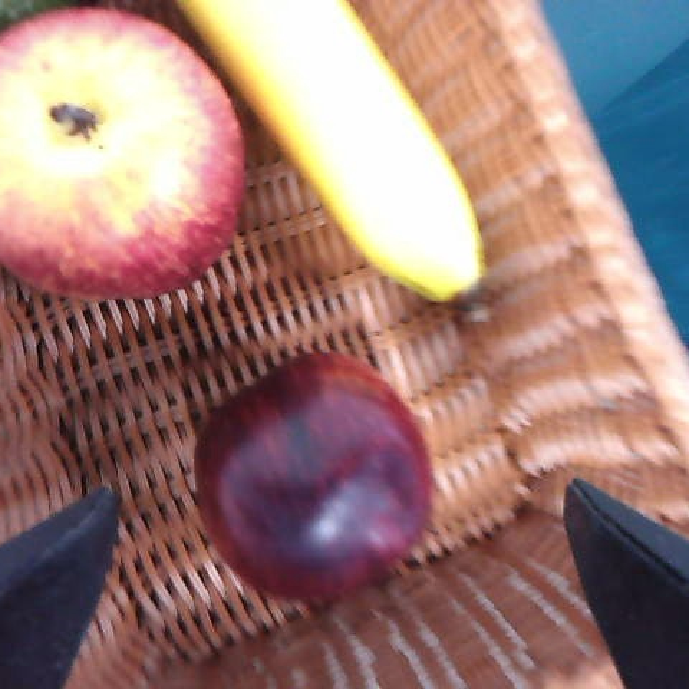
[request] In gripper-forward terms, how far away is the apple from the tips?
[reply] Approximately 0.043 metres
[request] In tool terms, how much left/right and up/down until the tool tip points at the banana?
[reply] 0.004 metres left and 0.062 metres up
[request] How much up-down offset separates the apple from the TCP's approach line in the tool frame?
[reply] 0.061 metres up
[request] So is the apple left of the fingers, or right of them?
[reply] Left
